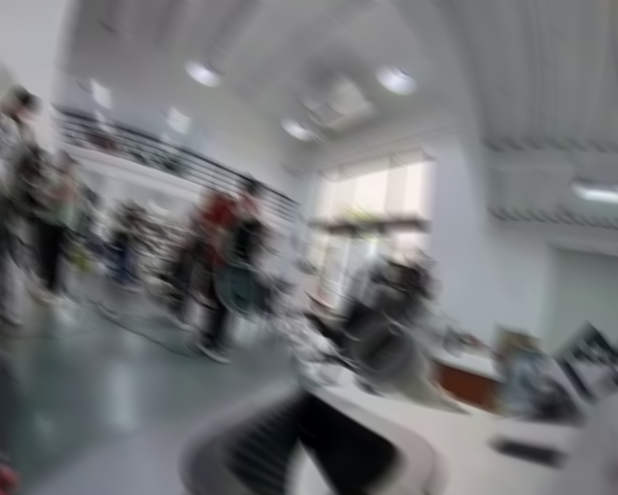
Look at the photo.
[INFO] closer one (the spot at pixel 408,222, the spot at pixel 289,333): spot at pixel 289,333
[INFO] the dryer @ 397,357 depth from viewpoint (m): 0.18
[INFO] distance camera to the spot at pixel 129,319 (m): 1.71
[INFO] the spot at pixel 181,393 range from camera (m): 0.90
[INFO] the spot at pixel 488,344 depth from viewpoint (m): 2.67
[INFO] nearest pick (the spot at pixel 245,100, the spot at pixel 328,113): spot at pixel 328,113
